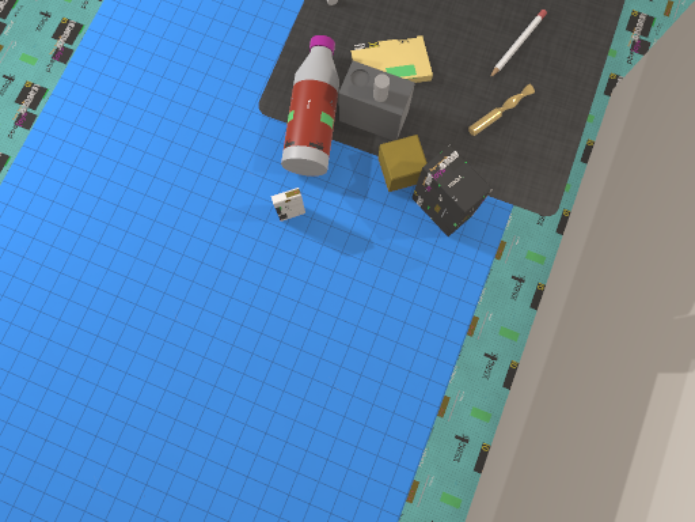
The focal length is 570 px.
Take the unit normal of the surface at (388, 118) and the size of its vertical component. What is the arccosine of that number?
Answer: Roughly 89 degrees.
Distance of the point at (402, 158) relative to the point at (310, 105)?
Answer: Roughly 12.1 cm.
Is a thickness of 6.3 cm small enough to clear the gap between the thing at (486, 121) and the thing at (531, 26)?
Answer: No.
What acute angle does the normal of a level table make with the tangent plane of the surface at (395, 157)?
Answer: Roughly 90 degrees.
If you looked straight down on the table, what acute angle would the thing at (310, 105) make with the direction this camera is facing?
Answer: Roughly 7 degrees.
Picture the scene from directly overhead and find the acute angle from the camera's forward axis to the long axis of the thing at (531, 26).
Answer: Roughly 38 degrees.
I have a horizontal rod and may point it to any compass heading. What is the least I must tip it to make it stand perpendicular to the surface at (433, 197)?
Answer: Roughly 0 degrees.
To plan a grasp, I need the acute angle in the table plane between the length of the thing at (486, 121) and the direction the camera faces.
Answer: Roughly 53 degrees.
